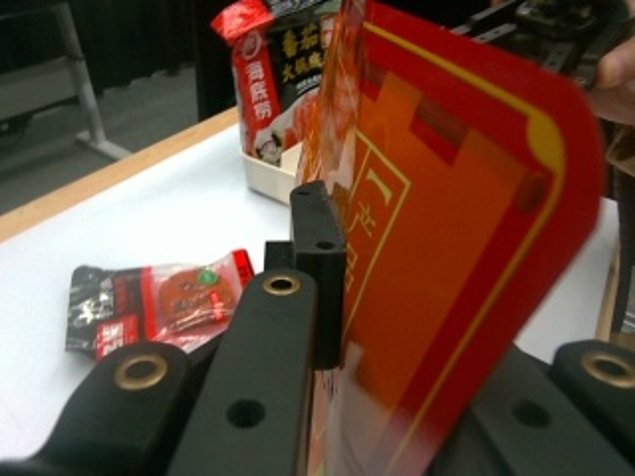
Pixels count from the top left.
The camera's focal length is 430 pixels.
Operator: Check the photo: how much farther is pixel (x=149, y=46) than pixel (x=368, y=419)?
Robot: 2.2 metres
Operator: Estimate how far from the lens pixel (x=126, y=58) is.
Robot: 2.2 metres
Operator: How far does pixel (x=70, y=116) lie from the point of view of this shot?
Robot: 2.0 metres
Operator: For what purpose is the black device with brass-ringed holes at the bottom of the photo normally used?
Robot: Gripping and holding objects
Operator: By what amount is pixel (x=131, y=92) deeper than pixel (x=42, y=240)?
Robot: 1.9 metres
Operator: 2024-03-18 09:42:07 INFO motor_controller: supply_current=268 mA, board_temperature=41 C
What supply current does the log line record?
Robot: 268 mA
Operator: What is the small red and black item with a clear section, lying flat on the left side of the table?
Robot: A packaged food item
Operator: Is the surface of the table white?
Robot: Yes, it is white.
